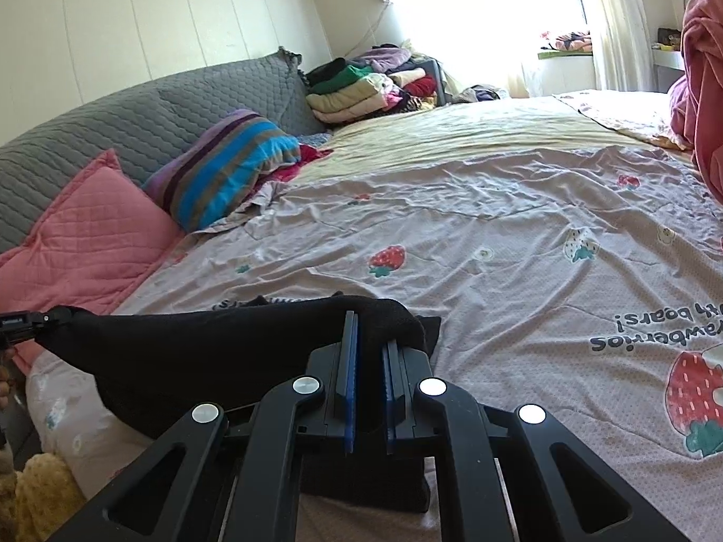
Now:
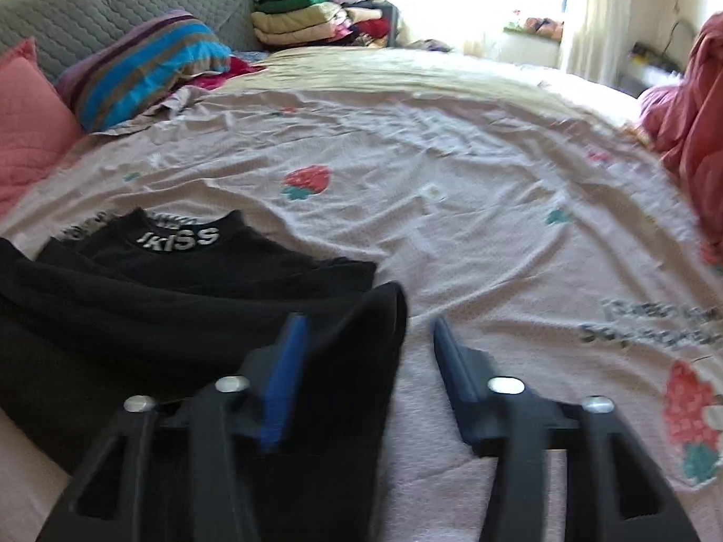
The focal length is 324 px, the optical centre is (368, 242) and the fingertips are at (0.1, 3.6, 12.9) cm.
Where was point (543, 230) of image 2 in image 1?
[569, 268]
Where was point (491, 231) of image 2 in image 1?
[528, 277]
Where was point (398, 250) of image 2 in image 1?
[457, 304]
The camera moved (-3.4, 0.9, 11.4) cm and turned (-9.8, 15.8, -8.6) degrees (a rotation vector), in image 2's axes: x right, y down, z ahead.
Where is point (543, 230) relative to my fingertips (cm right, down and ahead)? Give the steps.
Match in image 1: (569, 268)
Lens distortion: too large to triangulate
Estimated depth ≈ 29.8 cm
Right of the camera ≈ 18.0 cm
Down from the camera ≈ -1.2 cm
Offset = (right, down, depth) - fingertips = (18.0, -1.2, 29.8) - (0.1, 3.6, 12.9) = (17.9, -4.8, 16.9) cm
Between the fingers? no
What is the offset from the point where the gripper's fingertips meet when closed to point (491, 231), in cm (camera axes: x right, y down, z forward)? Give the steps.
Match in image 1: (528, 277)
Lens distortion: too large to triangulate
Estimated depth ≈ 30.3 cm
Right of the camera ≈ 12.1 cm
Down from the camera ≈ -1.1 cm
Offset = (right, down, depth) - fingertips = (12.1, -1.1, 30.3) - (0.1, 3.6, 12.9) = (12.0, -4.7, 17.4) cm
Between the fingers? no
